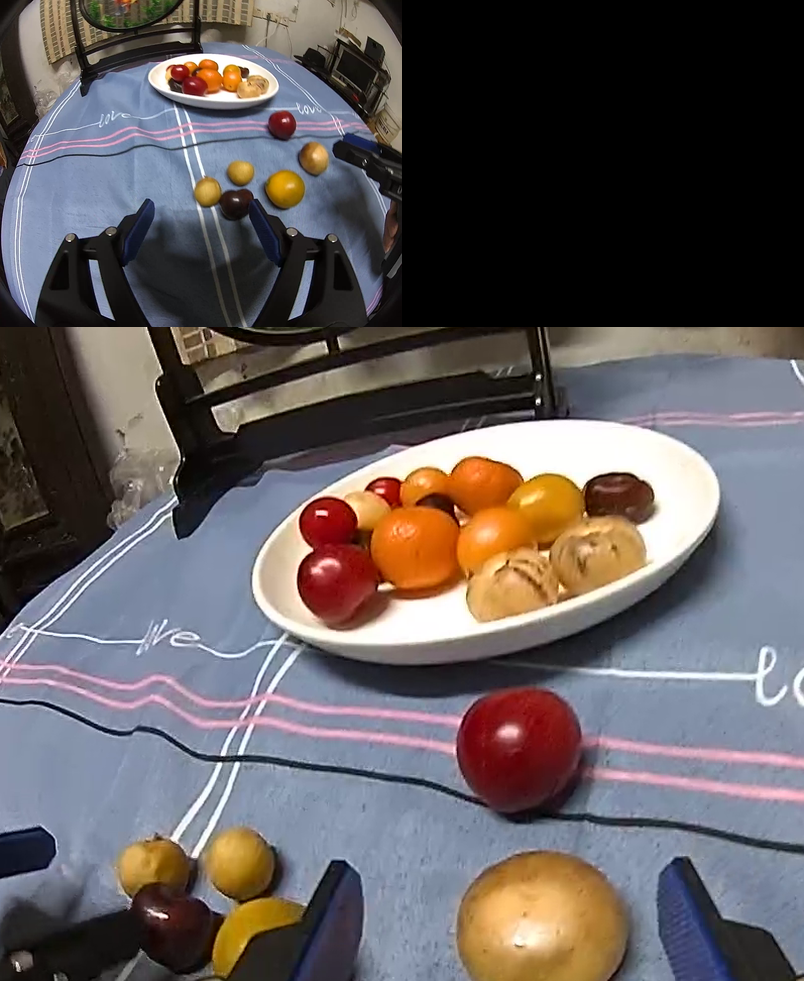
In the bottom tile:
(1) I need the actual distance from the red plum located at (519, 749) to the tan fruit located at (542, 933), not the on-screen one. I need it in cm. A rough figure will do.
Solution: 6 cm
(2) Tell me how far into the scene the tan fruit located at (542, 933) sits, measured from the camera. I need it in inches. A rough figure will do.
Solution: 5 in
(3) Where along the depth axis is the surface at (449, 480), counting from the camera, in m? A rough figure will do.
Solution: 0.35 m
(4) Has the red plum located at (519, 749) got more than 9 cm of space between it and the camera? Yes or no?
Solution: yes
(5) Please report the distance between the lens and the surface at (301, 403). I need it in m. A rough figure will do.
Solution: 1.29 m
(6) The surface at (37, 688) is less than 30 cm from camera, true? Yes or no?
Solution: no
